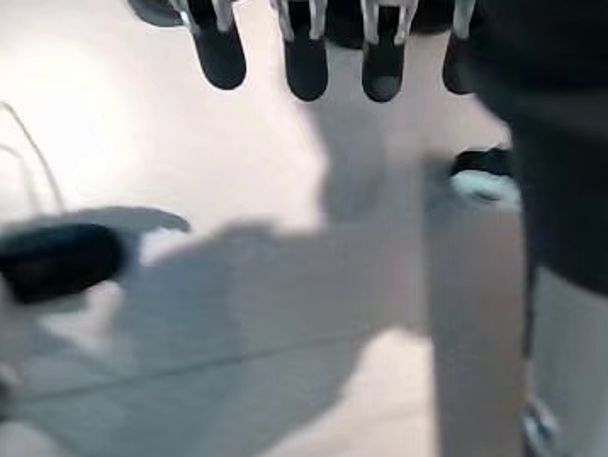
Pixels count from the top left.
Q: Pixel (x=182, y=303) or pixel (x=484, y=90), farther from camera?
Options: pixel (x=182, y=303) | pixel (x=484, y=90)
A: pixel (x=182, y=303)
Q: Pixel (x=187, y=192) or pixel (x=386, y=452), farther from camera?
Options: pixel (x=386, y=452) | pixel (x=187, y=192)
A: pixel (x=386, y=452)
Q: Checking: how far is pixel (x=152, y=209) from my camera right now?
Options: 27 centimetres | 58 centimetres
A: 58 centimetres
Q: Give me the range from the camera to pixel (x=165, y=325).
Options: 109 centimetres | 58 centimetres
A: 58 centimetres
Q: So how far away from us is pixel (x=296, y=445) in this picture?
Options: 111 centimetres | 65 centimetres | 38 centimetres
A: 65 centimetres
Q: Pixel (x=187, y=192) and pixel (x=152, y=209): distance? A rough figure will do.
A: 4 centimetres.
